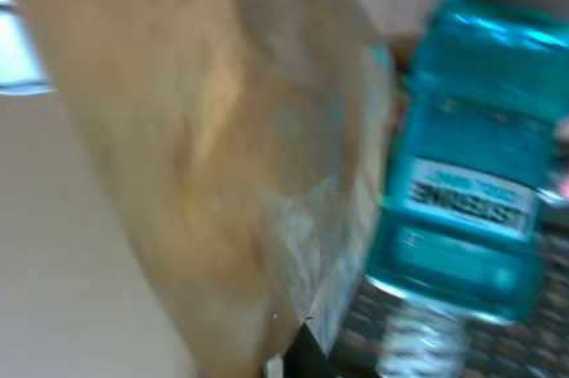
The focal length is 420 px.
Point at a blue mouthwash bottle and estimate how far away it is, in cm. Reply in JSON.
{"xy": [493, 76], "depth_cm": 18.9}
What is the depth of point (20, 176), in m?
0.385
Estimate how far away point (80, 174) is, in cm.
45.8
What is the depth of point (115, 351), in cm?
61.9
